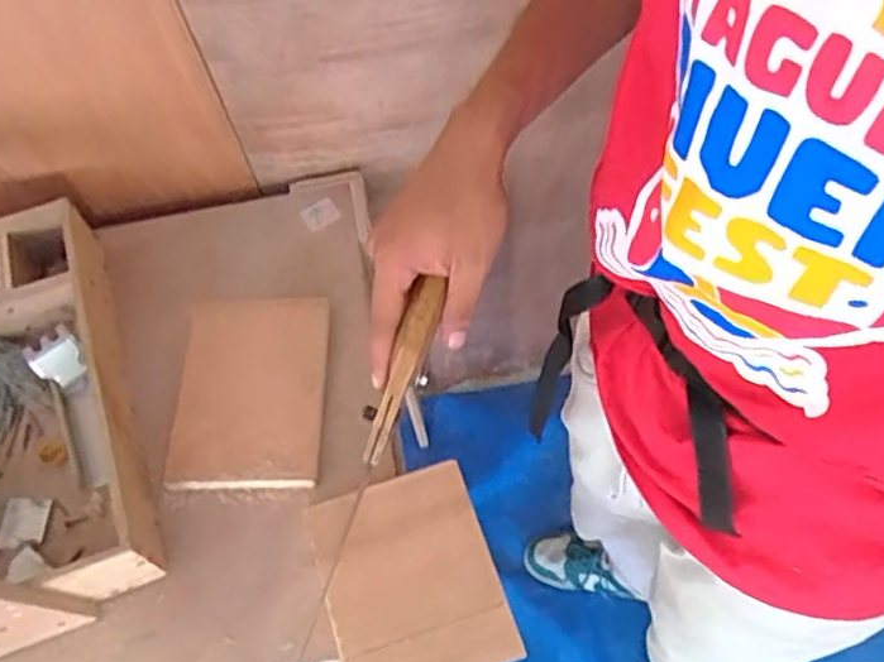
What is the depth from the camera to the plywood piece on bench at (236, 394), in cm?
87.4
